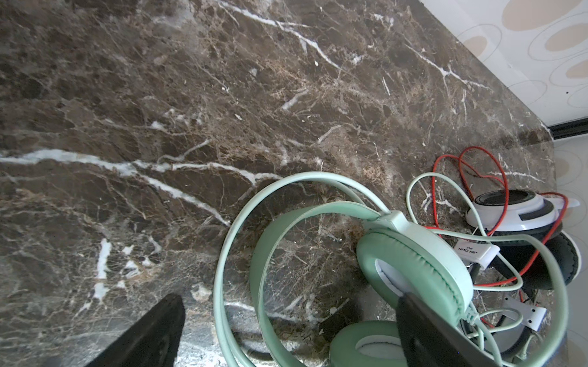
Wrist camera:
pixel (168,157) camera distance (cm): 18
pixel (131,135) z-depth (cm): 17
straight-line distance pixel (218,292) to pixel (84,10) (cm): 23
pixel (95,49) depth (cm): 16
straight-line distance pixel (131,135) to pixel (42,87) (cm): 6
